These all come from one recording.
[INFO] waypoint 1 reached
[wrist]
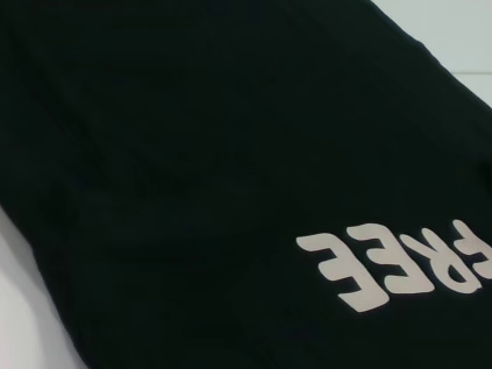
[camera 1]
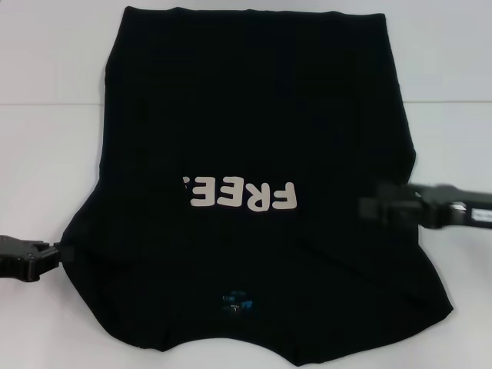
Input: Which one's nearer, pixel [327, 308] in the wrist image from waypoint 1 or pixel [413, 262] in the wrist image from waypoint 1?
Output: Closer: pixel [327, 308] in the wrist image from waypoint 1
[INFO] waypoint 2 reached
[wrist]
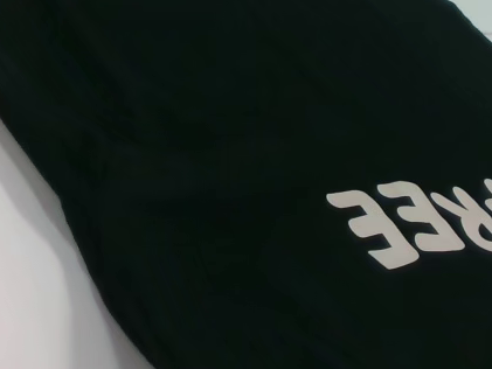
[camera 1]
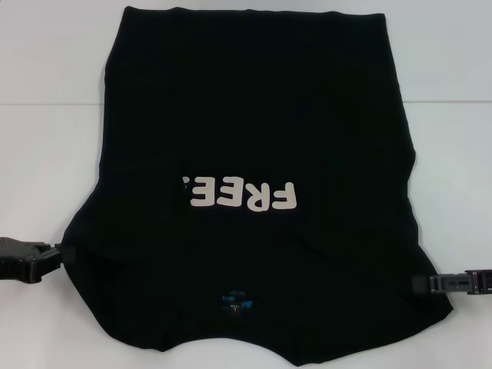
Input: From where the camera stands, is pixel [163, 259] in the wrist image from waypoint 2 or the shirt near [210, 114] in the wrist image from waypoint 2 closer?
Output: The nearer one is pixel [163, 259] in the wrist image from waypoint 2.
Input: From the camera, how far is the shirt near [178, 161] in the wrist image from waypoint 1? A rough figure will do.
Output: About 39cm.
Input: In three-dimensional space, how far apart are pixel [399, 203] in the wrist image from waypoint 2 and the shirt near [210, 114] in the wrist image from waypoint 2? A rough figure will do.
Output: Looks like 12cm.
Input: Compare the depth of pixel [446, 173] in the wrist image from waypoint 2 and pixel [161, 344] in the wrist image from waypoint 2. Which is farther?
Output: Pixel [446, 173] in the wrist image from waypoint 2 is further away.
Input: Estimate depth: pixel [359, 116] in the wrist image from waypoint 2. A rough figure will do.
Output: Roughly 45cm from the viewpoint.
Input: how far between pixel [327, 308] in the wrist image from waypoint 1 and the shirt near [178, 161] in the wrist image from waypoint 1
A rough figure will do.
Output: That's roughly 12cm.
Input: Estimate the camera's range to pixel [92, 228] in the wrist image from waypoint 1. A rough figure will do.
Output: 32cm.
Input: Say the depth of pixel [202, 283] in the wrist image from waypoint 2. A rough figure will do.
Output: Depth: 30cm.
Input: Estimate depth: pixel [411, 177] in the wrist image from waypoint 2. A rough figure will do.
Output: Close to 43cm.
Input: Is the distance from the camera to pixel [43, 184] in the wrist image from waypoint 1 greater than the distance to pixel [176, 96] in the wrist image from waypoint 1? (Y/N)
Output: N
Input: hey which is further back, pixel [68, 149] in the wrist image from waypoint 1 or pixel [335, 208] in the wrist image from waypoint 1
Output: I'd go with pixel [335, 208] in the wrist image from waypoint 1.
